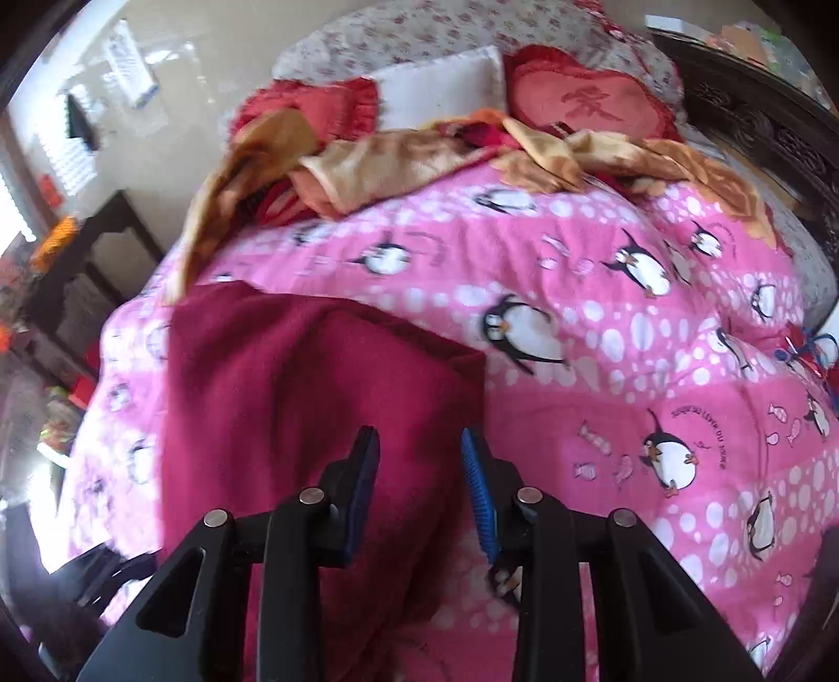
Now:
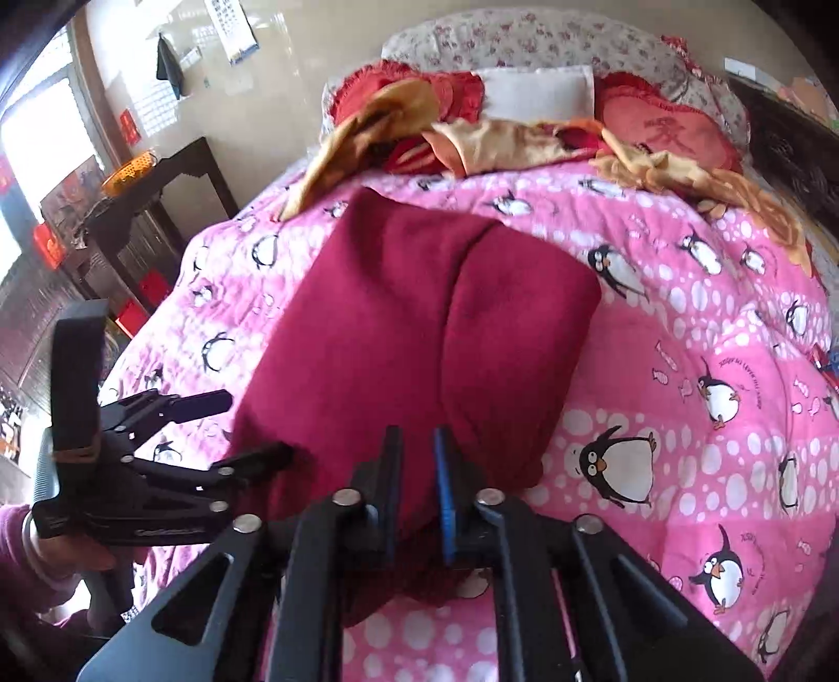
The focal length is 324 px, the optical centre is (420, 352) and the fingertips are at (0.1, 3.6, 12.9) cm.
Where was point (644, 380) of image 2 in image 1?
[563, 482]
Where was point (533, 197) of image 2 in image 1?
[412, 237]
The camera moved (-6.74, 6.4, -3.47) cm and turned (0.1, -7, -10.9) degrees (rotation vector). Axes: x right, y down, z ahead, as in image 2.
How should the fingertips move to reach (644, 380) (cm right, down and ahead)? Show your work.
In image 1: (563, 482)
Lens distortion: too large to triangulate
Estimated depth ~ 17.2 cm
Right of the camera ~ 14.5 cm
Down from the camera ~ 1.8 cm
From the fingertips = (right, down, depth) - fingertips = (14.5, 1.8, 17.2) - (0.1, 3.6, 12.9) = (14.4, -1.8, 4.3) cm
Is that point where the fingertips would close? no
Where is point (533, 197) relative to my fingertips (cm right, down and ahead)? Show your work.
In image 1: (412, 237)
Lens distortion: too large to triangulate
Estimated depth ~ 27.0 cm
Right of the camera ~ 10.7 cm
Down from the camera ~ -14.8 cm
From the fingertips = (right, down, depth) - fingertips = (10.7, -14.8, 27.0) - (0.1, 3.6, 12.9) = (10.6, -18.4, 14.1) cm
Is that point where the fingertips would close? no
